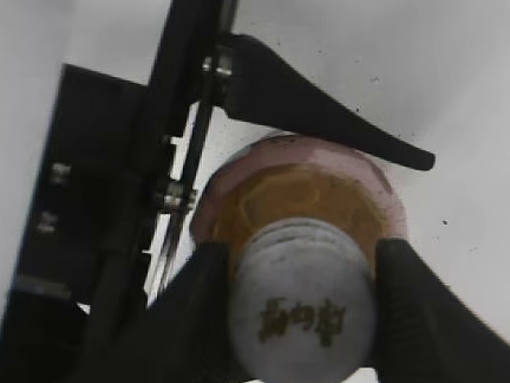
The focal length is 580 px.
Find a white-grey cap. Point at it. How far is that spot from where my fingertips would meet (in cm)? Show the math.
Where the fingertips would meet: pixel (305, 287), depth ~ 12.1 cm
White-grey cap: pixel (301, 294), depth ~ 11.0 cm
Ahead = object depth - fingertip depth = 11.0 - 12.1 = -1.1 cm
Right of the fingertips ~ -0.1 cm
Down from the fingertips ~ -0.1 cm
Straight-line distance = sqrt(ahead**2 + right**2 + down**2) = sqrt((-1.1)**2 + (-0.1)**2 + (-0.1)**2) = 1.1 cm
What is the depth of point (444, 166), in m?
0.327
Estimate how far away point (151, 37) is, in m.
0.311
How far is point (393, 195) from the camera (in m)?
0.172
